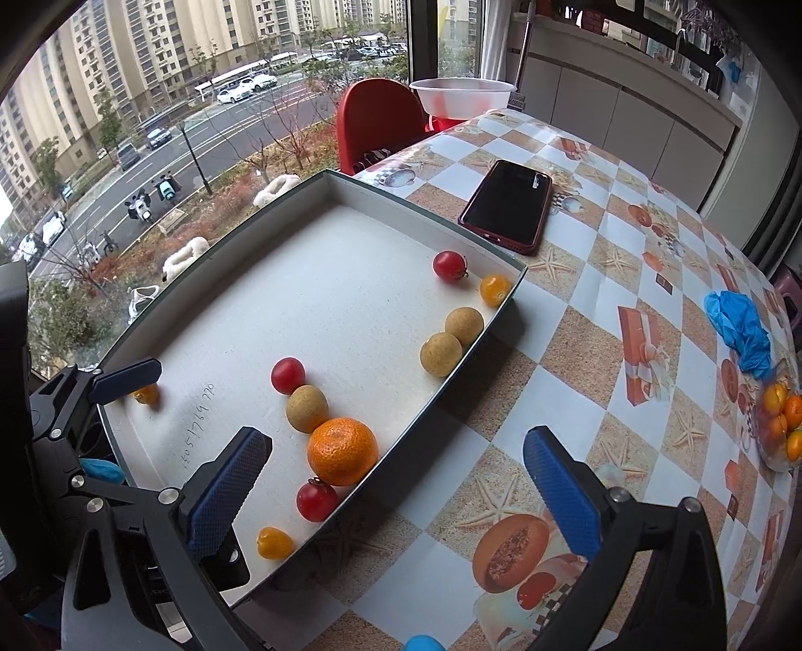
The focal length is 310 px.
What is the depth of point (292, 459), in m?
0.169
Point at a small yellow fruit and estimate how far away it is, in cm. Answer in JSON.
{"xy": [273, 542], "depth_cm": 13.3}
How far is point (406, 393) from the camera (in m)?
0.190
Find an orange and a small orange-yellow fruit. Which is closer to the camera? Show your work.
Orange: pixel (342, 451), depth ≈ 14.2 cm
Small orange-yellow fruit: pixel (494, 289), depth ≈ 20.9 cm
Comparison: 14.2 < 20.9
Closer to the camera: orange
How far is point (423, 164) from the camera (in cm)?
32.7
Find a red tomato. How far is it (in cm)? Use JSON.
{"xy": [287, 374], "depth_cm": 17.7}
